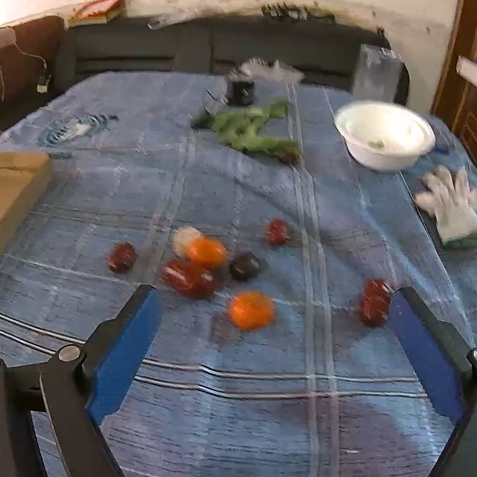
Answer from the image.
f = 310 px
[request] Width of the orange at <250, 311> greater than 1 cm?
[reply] Yes
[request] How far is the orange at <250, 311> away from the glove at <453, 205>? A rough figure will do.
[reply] Roughly 28 cm
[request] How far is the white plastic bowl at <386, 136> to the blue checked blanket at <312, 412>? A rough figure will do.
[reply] Roughly 42 cm
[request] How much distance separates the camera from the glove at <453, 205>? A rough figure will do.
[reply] Roughly 34 cm
